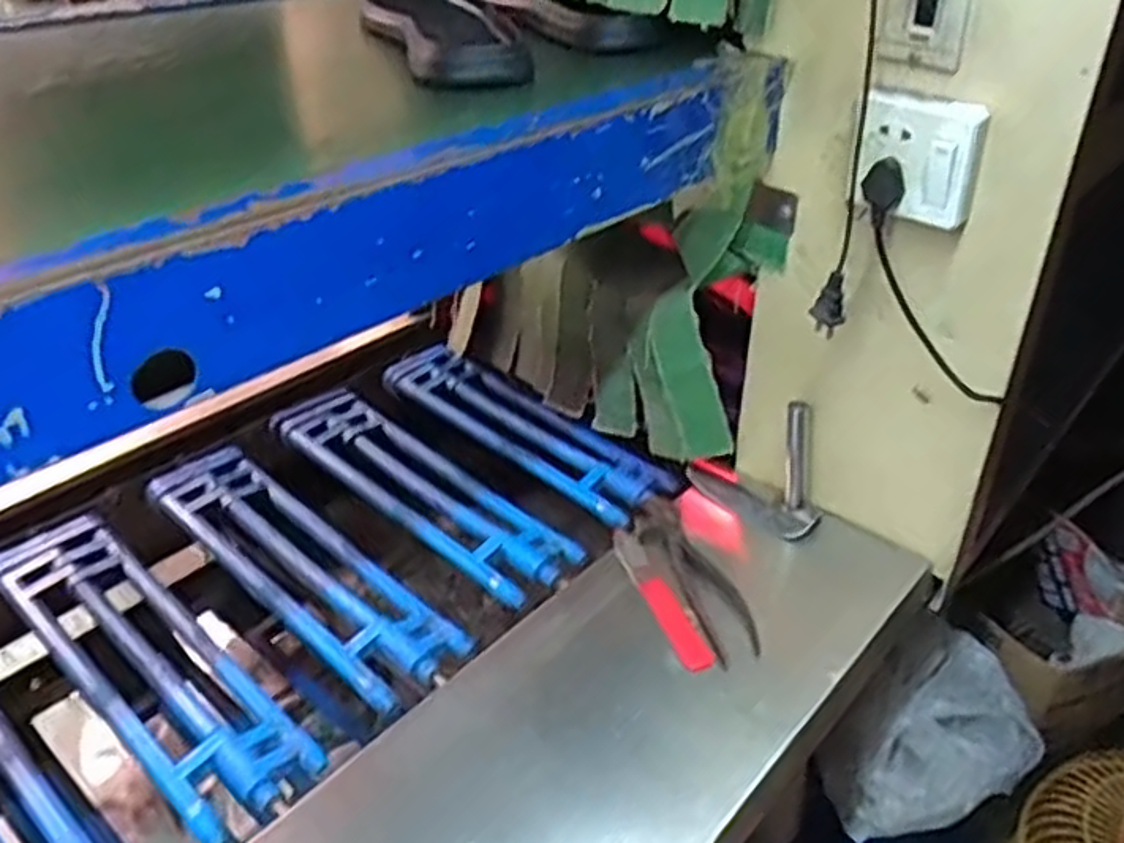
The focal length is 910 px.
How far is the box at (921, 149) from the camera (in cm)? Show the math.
Edges: (934, 97), (909, 221)
Real size parallel to the image plane ≈ 9.1 cm
Size in pixels = sqrt((934 - 909)^2 + (221 - 97)^2) = 126 px
Depth = focal length * real size / size in pixels = 910 * 9.1 / 126 = 65.7 cm
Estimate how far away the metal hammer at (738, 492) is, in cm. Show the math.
Edges: (790, 401), (790, 542)
Real size parallel to the image plane ≈ 13.2 cm
Size in pixels = 542 - 401 = 141 px
Depth = focal length * real size / size in pixels = 910 * 13.2 / 141 = 85.2 cm
